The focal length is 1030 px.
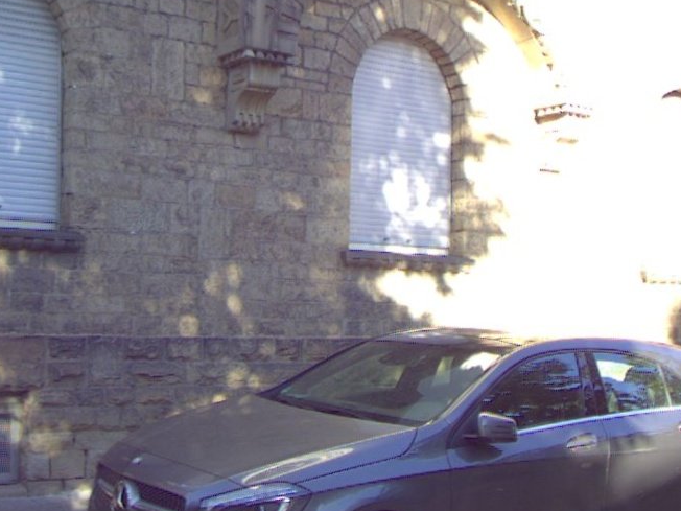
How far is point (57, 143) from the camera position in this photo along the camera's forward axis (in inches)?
311

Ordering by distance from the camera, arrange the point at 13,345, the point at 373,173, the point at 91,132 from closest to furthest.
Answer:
the point at 13,345 → the point at 91,132 → the point at 373,173

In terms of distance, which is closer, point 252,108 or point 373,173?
point 252,108

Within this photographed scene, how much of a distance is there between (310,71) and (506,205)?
2.64 meters

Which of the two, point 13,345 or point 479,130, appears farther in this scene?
point 479,130

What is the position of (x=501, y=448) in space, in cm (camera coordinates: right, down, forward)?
(79, 93, 525)

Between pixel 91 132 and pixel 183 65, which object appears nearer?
pixel 91 132

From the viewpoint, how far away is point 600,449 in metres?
5.67

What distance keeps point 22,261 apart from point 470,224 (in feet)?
15.5

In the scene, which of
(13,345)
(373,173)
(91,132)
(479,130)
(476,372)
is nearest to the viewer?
(476,372)

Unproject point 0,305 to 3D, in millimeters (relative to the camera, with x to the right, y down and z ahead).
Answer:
(-2560, 354, 7477)

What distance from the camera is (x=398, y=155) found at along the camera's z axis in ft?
33.5

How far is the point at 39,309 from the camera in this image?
767 centimetres

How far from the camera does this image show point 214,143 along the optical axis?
8648 millimetres

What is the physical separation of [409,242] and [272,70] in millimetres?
2250

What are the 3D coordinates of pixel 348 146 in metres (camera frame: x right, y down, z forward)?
(0.04, -0.97, 9.82)

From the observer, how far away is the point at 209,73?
28.6 feet

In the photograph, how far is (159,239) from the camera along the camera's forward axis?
836cm

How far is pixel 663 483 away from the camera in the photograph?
5.97 metres

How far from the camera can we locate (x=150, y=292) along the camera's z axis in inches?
326

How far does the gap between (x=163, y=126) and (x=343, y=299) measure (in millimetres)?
2322

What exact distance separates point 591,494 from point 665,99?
807cm

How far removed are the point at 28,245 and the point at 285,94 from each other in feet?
8.97
